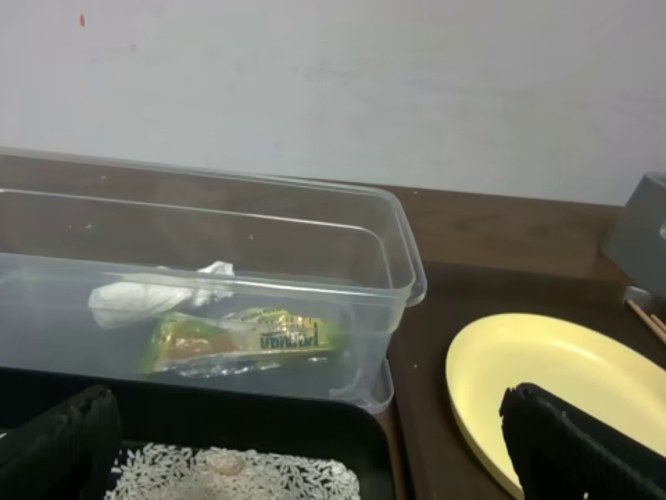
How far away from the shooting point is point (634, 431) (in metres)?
0.311

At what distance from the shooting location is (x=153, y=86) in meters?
0.526

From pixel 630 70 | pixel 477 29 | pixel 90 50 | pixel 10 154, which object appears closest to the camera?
pixel 10 154

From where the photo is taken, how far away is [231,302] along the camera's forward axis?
0.244m

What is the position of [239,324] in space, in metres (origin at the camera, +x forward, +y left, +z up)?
(0.258, 0.054, -0.043)

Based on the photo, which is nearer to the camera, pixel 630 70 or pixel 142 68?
pixel 142 68

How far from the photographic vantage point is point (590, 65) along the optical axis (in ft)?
1.888

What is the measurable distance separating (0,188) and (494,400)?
1.282ft

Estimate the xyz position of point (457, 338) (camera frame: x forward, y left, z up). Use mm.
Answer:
(349, -94, -67)

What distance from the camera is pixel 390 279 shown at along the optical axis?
281 mm

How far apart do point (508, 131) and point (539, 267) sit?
207mm

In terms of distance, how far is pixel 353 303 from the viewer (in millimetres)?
241

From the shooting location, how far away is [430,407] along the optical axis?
1.004 feet

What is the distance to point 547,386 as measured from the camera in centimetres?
33.6

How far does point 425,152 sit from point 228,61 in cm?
27.5

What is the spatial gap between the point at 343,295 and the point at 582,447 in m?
0.171

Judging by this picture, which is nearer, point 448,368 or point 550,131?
point 448,368

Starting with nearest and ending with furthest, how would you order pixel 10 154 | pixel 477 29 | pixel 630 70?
pixel 10 154 < pixel 477 29 < pixel 630 70

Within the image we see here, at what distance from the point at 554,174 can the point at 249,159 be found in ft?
1.396

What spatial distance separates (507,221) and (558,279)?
14.1 cm

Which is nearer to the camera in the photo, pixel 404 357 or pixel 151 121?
pixel 404 357

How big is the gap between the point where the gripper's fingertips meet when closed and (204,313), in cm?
16.7

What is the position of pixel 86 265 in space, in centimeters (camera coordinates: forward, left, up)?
(22.4, 12.6, -0.8)

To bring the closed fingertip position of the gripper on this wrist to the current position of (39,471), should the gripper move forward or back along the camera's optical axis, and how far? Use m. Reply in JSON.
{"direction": "back", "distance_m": 0.026}

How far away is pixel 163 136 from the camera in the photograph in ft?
1.829

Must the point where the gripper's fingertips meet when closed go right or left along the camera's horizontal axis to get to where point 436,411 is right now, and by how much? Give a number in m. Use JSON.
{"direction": "right", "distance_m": 0.074}

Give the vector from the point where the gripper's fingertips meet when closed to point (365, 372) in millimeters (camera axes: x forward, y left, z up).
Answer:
(195, -26, -45)
